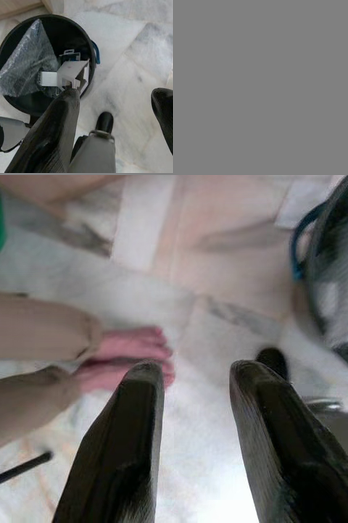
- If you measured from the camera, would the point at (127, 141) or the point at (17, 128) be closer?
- The point at (17, 128) sits closer.
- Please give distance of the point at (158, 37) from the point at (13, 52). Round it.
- 56 cm or so.
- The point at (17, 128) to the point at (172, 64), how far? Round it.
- Just about 61 cm.
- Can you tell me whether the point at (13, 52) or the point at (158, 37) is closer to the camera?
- The point at (13, 52), by the look of it.
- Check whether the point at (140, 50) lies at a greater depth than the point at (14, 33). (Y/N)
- Y
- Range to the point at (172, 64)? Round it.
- It's roughly 60 cm from the lens.
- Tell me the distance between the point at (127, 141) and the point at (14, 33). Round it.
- Approximately 56 cm.
